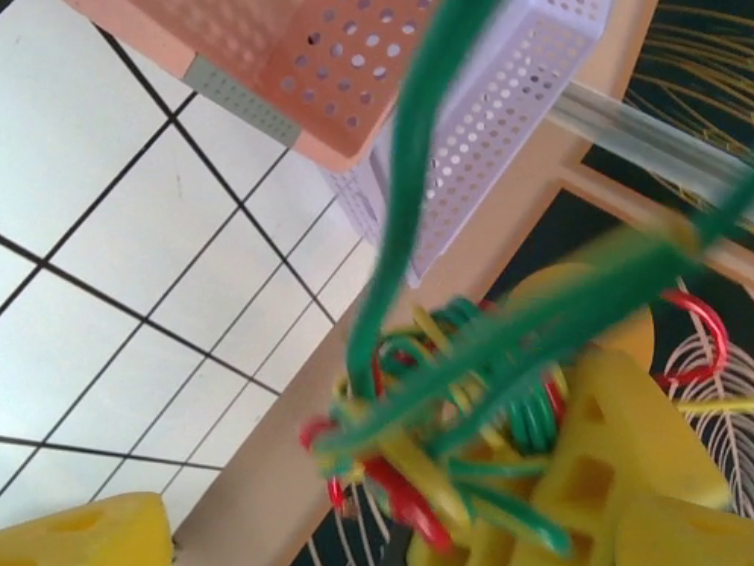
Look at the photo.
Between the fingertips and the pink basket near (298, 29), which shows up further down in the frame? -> The fingertips.
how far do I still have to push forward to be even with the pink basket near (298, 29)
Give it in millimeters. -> 307
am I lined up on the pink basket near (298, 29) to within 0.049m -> No.
